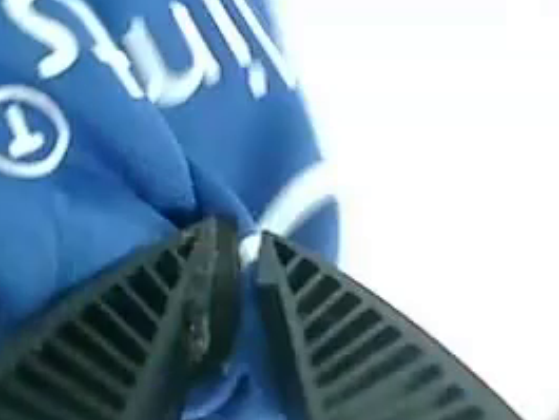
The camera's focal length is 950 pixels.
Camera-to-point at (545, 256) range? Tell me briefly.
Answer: Looks like 8.1 inches.
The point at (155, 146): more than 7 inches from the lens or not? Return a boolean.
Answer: false
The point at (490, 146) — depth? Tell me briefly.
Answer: Maybe 7.8 inches.
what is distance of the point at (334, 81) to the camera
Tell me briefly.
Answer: 7.5 inches from the camera.
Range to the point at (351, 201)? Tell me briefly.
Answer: Maybe 7.8 inches.
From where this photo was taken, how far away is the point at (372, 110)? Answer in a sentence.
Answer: It's about 7.6 inches away.
